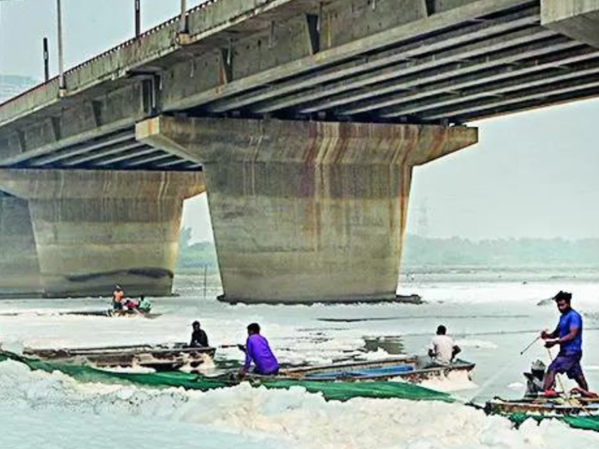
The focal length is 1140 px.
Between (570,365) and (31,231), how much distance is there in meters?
62.7

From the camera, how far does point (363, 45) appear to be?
28655mm

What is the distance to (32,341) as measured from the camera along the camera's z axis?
1208 inches

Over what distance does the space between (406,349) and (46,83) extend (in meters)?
24.4

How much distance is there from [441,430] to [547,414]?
1.57m

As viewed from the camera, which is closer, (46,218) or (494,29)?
(494,29)

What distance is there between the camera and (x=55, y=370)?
20386 mm

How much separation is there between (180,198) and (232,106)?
72.8 feet

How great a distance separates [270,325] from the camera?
34051 mm

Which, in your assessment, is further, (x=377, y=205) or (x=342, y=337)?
(x=377, y=205)

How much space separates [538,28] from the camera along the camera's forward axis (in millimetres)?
27426

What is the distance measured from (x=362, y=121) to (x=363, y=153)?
1283mm

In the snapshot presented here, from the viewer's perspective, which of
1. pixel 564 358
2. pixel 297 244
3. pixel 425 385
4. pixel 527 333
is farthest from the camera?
pixel 297 244

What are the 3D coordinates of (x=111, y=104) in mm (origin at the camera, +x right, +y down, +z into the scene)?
(-7463, -4746, 44991)

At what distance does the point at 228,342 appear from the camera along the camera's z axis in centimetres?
2920

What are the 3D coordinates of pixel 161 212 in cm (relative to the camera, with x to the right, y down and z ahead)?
(-750, -65, 6175)

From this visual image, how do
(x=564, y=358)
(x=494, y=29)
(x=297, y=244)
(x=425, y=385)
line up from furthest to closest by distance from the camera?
(x=297, y=244) → (x=494, y=29) → (x=425, y=385) → (x=564, y=358)

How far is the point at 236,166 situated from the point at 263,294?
5.00 metres

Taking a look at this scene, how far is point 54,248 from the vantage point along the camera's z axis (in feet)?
201

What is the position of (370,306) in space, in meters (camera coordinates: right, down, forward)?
(2.69, 3.09, 43.08)

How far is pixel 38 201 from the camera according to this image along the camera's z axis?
203 feet

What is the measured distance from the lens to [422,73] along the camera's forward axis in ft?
113

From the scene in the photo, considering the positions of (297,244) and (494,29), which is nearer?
(494,29)
